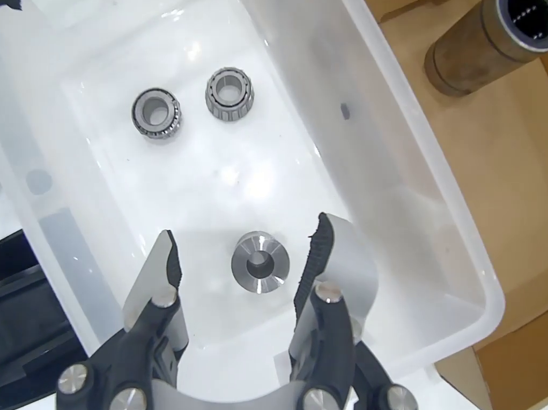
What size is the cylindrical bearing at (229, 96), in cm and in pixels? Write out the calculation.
True size ≈ 3.9 cm
Edge pixels: (229, 67), (229, 121)
Size in the image = 121 - 67 = 54 px
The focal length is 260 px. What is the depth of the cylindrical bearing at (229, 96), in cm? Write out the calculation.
Distance = focal length * true size / size in the image = 260 * 3.9 / 54 = 18.8 cm
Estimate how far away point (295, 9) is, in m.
0.147
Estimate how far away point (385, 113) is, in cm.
12.3
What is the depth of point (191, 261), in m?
0.217
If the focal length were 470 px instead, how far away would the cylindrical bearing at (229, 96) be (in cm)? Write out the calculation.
Distance = focal length * true size / size in the image = 470 * 3.9 / 54 = 33.9 cm
